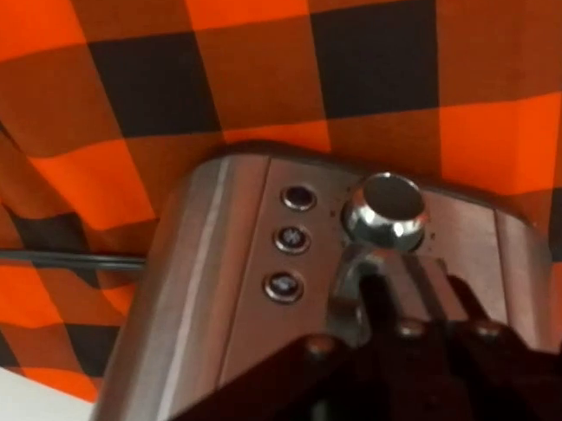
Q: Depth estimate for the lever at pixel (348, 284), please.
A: Somewhere near 7.0 in.
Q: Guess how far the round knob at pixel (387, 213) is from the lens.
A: Its depth is about 7.3 in.
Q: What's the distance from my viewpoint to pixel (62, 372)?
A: Roughly 14.0 in from the viewpoint.
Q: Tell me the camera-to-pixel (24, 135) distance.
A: About 9.7 in from the camera.
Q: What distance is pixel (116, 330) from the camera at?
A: I'd say 12.7 in.
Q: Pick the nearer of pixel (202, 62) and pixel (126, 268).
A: I'd say pixel (202, 62).
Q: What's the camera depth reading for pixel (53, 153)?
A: It's about 9.9 in away.
